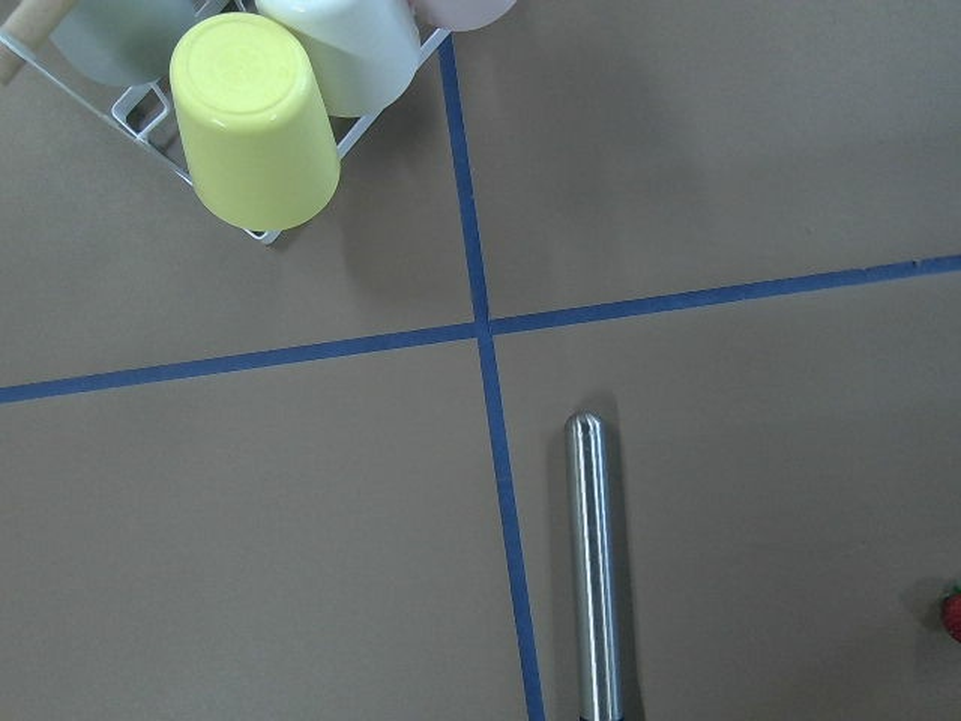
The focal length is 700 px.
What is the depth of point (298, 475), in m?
0.43
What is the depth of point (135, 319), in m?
0.44
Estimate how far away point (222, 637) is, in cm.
42.8
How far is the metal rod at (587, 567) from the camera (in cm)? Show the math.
Real span ≈ 2.2 cm
Endpoints: (574, 568), (611, 566)
Apparent span = √((611 - 574)² + (568 - 566)²) = 37 px
Distance from the camera = focal length · real span / apparent span = 700 · 2.2 / 37 = 41.6 cm
